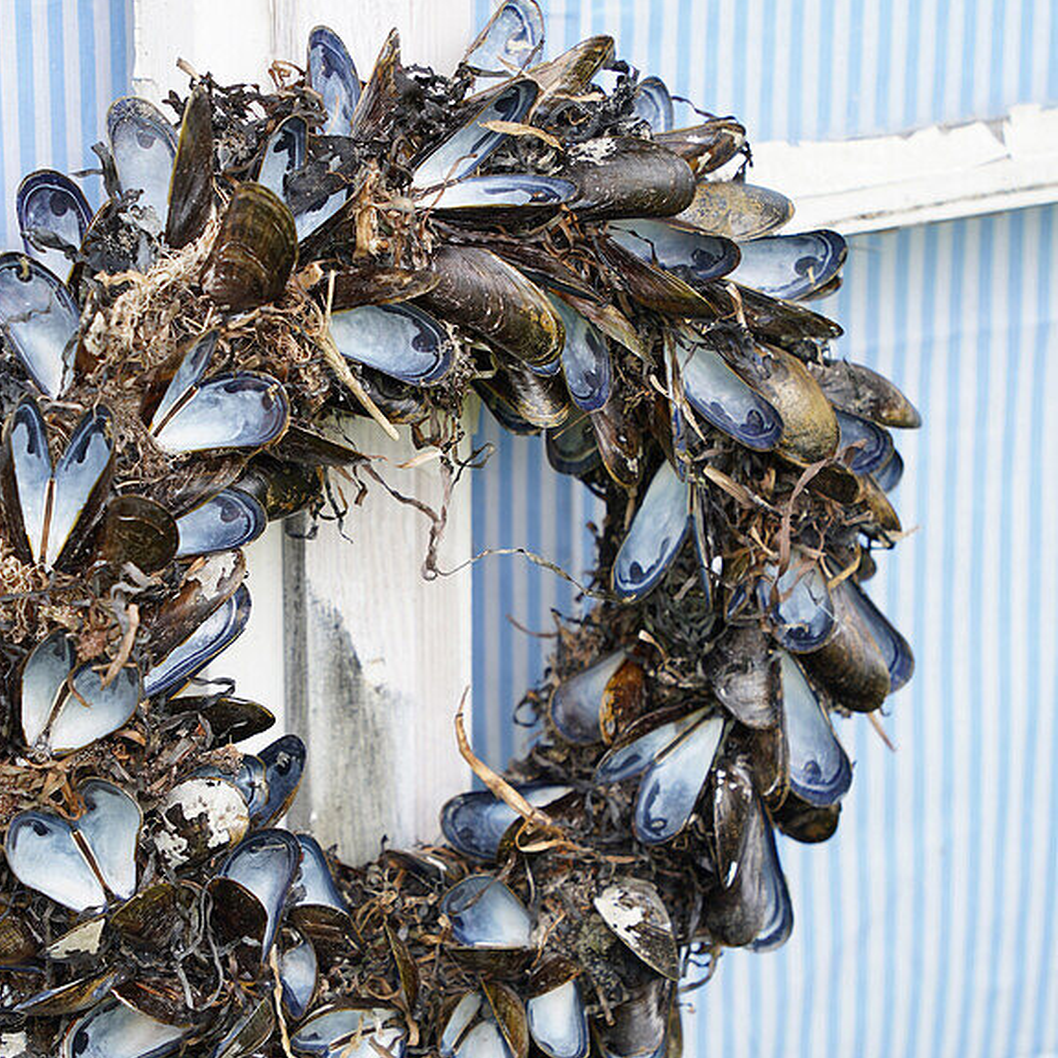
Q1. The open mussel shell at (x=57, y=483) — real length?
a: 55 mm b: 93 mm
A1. a: 55 mm

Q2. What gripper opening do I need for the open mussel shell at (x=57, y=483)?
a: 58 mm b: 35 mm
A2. b: 35 mm

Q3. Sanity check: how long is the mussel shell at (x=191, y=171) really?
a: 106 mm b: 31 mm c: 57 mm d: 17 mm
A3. c: 57 mm

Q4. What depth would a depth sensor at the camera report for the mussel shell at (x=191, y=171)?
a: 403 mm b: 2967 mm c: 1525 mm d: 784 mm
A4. d: 784 mm

